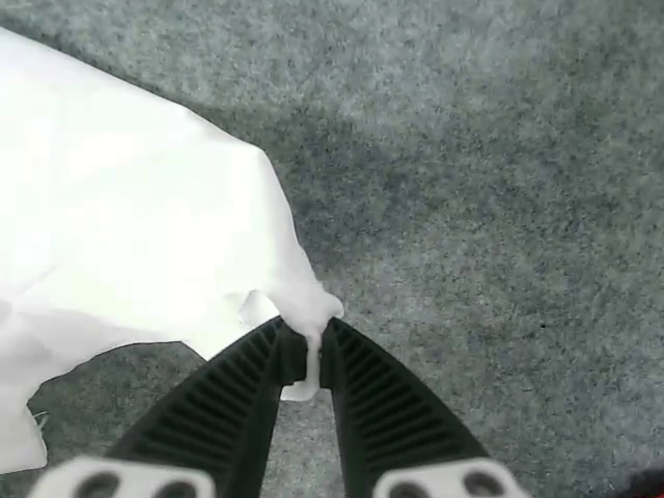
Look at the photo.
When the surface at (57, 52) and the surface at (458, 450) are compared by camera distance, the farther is the surface at (57, 52).
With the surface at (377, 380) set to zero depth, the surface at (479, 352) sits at 9cm.
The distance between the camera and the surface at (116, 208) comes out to 16cm.
